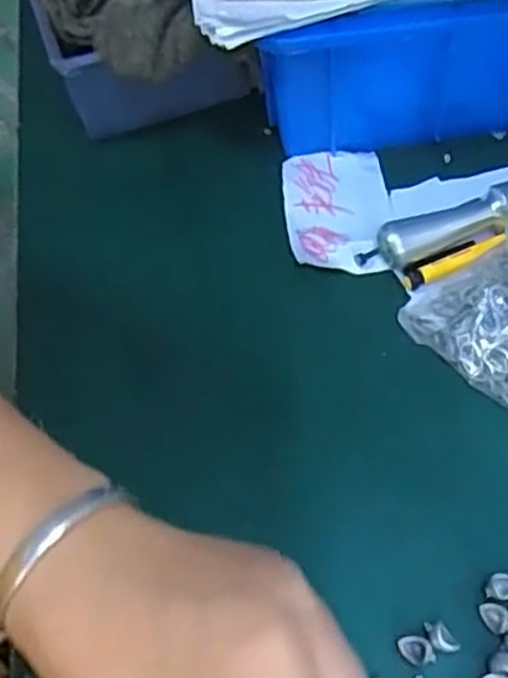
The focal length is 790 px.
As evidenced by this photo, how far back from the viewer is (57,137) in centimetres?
42.4

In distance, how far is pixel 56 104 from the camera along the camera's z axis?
42.8cm

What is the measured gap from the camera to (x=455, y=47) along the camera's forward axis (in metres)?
0.36

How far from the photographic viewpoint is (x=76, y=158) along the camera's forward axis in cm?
42.3

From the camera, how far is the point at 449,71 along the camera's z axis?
0.37 m

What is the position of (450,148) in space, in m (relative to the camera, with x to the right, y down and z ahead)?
(0.104, -0.100, 0.408)

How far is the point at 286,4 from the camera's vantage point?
33.3 centimetres

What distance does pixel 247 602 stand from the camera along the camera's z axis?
0.22 m

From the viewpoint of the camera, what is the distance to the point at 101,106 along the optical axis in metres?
0.41

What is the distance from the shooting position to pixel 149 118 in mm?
431

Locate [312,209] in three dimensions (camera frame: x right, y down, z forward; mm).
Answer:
(30, -64, 392)

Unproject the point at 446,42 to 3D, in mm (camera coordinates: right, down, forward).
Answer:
(88, -134, 353)
